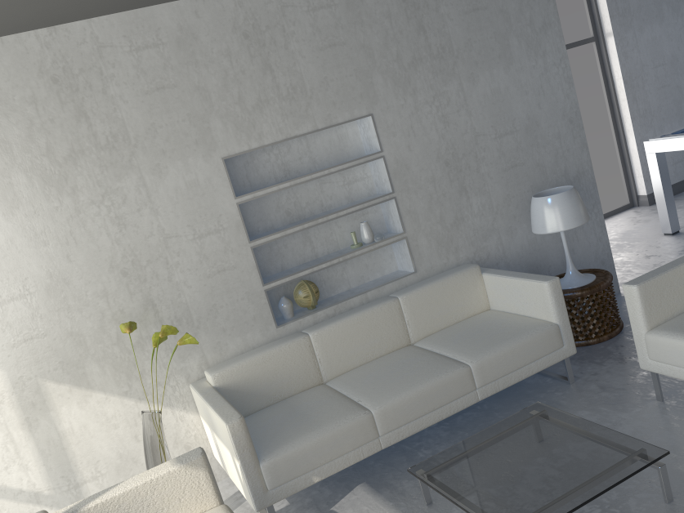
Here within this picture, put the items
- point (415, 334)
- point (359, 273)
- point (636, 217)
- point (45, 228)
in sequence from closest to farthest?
point (45, 228), point (415, 334), point (359, 273), point (636, 217)

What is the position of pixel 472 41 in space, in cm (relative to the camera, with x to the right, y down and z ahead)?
(81, -133, 446)

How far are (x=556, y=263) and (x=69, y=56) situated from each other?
3195 mm

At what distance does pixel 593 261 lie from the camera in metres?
4.93

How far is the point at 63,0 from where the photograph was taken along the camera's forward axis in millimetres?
3134

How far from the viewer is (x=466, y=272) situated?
4.26 m

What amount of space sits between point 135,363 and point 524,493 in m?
2.09

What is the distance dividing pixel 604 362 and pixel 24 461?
309 centimetres

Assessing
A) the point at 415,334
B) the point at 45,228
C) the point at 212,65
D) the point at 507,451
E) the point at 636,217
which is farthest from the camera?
the point at 636,217

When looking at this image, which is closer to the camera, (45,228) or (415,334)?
(45,228)

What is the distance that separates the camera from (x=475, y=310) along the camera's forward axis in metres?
4.29

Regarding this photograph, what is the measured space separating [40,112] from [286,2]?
1.42 meters

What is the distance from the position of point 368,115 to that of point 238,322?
1402 millimetres

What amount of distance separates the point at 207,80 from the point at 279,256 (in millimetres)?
1081

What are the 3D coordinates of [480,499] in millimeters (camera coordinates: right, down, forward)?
(526, 920, 2725)

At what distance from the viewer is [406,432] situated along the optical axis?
348 cm

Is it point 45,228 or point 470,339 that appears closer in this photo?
point 45,228

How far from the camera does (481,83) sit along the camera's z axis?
4.50m

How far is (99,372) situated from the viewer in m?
3.71

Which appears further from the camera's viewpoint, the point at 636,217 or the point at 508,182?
the point at 636,217

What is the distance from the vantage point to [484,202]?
14.9 feet

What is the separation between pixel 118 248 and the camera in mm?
3714

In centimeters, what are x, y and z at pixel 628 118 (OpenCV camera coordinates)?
(284, -137, 714)
